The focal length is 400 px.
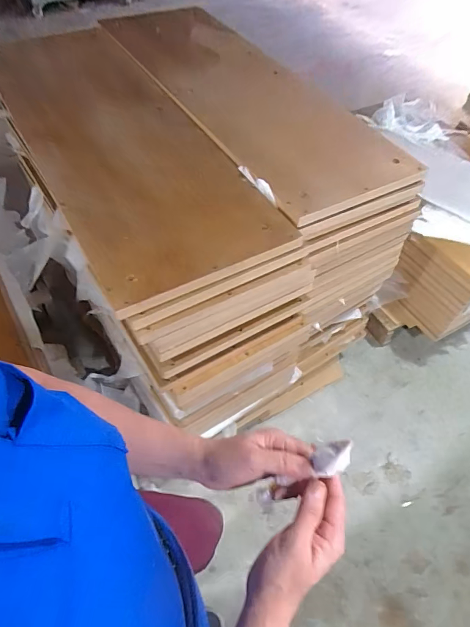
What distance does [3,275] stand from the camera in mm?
1198

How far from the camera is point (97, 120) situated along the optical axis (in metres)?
1.057

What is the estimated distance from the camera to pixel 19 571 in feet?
0.614

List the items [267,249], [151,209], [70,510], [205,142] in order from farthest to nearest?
1. [205,142]
2. [151,209]
3. [267,249]
4. [70,510]

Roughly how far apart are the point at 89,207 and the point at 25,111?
0.415 meters

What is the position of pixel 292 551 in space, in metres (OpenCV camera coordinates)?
(0.047, 0.196, 0.311)

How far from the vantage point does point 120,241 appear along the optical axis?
79.4 cm

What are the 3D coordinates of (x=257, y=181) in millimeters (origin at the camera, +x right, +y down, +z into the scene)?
(51, -291, 906)

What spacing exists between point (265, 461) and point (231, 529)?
1051 mm

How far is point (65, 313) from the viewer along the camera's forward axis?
5.390 feet

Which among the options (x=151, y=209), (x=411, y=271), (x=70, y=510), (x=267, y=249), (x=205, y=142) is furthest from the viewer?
(x=411, y=271)

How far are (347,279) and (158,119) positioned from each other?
2.169 feet

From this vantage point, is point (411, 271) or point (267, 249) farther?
point (411, 271)

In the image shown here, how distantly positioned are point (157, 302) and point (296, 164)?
0.578 metres

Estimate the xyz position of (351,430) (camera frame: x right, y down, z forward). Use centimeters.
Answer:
(43.8, 44.0, 144.4)

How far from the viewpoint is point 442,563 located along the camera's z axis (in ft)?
3.849

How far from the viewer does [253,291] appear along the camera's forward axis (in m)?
0.822

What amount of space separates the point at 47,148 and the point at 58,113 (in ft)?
0.385

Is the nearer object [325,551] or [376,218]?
[325,551]

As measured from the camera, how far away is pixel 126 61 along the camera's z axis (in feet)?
3.722

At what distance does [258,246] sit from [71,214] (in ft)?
1.254

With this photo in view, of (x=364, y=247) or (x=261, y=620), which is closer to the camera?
(x=261, y=620)

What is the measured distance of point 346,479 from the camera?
4.389 ft
